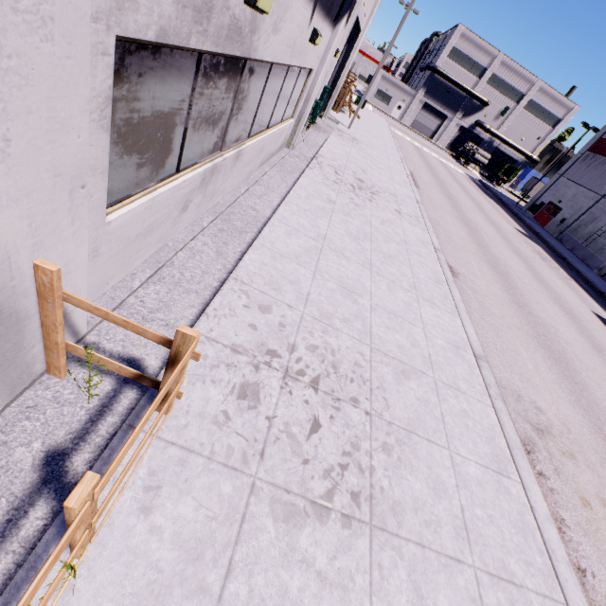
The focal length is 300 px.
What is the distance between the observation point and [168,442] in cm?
268

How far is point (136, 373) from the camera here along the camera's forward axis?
8.83 feet

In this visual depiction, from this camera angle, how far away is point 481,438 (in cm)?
457

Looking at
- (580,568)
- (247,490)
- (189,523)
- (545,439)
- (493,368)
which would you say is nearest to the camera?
(189,523)

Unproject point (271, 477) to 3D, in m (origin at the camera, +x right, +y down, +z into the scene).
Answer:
(-0.30, 1.65, 2.86)

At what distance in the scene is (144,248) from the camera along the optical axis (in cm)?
398

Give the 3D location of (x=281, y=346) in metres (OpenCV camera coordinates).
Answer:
(-0.29, 0.58, 4.09)

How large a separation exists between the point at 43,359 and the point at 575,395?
10723 mm

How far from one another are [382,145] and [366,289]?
20.2 meters

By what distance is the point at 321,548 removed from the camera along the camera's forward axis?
264cm

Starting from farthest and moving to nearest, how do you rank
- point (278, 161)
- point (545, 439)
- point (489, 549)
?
point (278, 161) → point (545, 439) → point (489, 549)

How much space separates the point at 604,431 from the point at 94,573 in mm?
9944

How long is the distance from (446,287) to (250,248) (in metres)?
5.66

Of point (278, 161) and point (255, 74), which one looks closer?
point (255, 74)

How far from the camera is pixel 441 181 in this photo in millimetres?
25172

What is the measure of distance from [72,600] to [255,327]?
281cm

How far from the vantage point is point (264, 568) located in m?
2.38

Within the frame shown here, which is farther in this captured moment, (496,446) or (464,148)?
(464,148)

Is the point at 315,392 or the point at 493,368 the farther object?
the point at 493,368

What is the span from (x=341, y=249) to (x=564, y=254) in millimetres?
28438

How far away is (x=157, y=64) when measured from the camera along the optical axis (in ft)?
8.98

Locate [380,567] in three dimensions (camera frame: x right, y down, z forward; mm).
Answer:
(698, 2395, 2742)

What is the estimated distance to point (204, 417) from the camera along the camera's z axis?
2982mm
